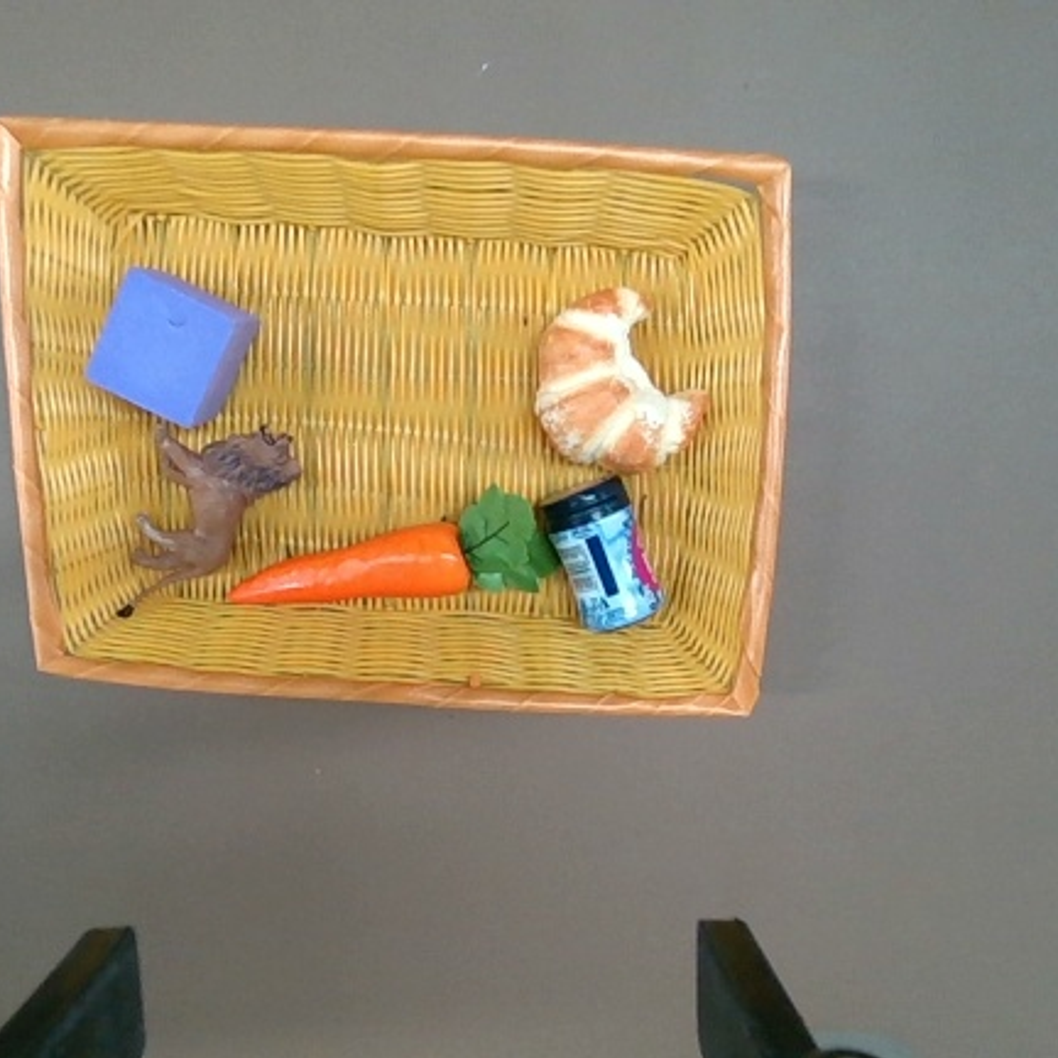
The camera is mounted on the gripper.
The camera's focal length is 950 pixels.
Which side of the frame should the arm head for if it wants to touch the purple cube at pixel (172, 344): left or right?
left
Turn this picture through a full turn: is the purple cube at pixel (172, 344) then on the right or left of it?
left
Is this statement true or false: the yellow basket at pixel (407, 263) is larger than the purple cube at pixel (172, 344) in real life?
true
